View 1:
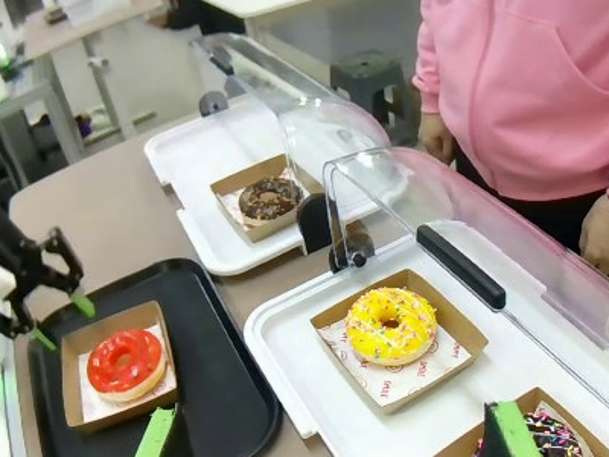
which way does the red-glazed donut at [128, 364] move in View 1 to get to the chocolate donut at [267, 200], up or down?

up

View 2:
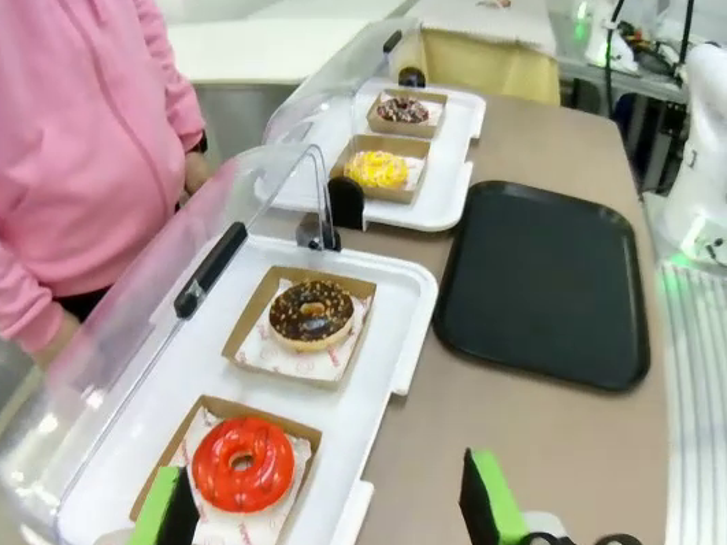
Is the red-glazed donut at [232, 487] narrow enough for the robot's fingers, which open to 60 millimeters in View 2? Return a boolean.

false

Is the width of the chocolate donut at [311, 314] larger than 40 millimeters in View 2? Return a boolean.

true

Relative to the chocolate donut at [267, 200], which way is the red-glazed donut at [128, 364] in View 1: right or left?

left

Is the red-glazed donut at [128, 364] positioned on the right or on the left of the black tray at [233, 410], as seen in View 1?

left

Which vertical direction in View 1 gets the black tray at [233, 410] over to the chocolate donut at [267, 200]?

up

